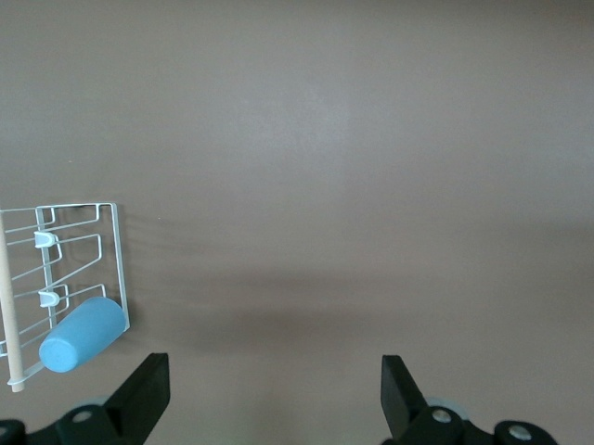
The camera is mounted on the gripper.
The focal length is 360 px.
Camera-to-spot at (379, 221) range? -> About 61.4 centimeters
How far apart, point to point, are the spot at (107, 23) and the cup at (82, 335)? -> About 48.8 centimeters
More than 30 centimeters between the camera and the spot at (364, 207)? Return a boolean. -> True
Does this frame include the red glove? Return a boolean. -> False
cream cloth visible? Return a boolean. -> False
